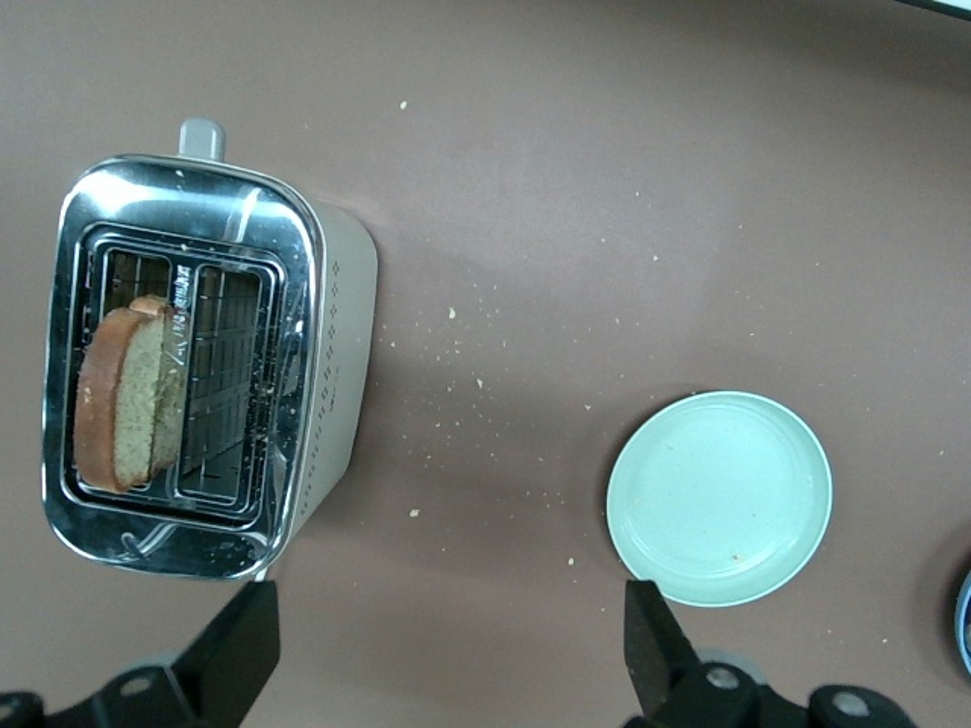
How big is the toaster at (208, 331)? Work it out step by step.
Real size ≈ 24.4 cm
Opposite edges: (182, 576), (227, 165)
Apparent size = sqrt((227 - 182)^2 + (576 - 165)^2) = 413 px
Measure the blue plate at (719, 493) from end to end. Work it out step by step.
Real size ≈ 20.1 cm
Opposite edges: (607, 498), (832, 498)
Apparent size = 832 - 607 = 225 px
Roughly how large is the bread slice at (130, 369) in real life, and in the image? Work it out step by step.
Real size ≈ 10.6 cm
Opposite edges: (124, 492), (135, 298)
Apparent size = sqrt((135 - 124)^2 + (492 - 298)^2) = 194 px
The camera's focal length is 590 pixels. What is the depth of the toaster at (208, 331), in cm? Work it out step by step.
Depth = focal length * real size / apparent size = 590 * 24.4 / 413 = 34.9 cm
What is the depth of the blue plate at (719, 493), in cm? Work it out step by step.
Depth = focal length * real size / apparent size = 590 * 20.1 / 225 = 52.7 cm
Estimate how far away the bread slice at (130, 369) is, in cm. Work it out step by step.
Depth = focal length * real size / apparent size = 590 * 10.6 / 194 = 32.2 cm
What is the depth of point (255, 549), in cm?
35.5
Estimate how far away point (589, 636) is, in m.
0.557
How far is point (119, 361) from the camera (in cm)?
29.1
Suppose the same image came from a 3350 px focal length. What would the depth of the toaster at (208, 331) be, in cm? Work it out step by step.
Depth = focal length * real size / apparent size = 3350 * 24.4 / 413 = 197.9 cm
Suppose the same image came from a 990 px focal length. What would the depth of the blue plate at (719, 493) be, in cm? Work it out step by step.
Depth = focal length * real size / apparent size = 990 * 20.1 / 225 = 88.4 cm
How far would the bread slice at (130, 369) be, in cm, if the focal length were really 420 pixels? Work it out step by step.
Depth = focal length * real size / apparent size = 420 * 10.6 / 194 = 22.9 cm
